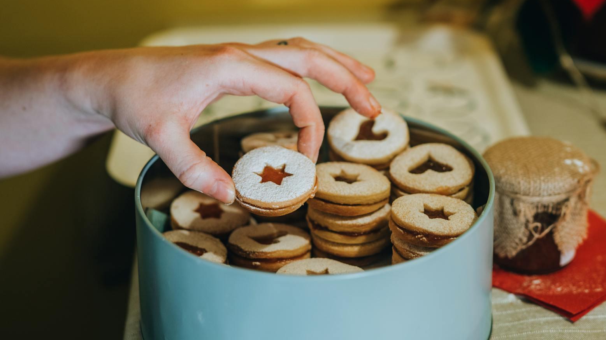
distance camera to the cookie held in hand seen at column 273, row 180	22.1 inches
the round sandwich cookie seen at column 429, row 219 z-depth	21.4 inches
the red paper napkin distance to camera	24.7 inches
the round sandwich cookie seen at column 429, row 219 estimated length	1.9 inches
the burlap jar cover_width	2.6 inches
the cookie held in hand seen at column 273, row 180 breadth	1.8 inches
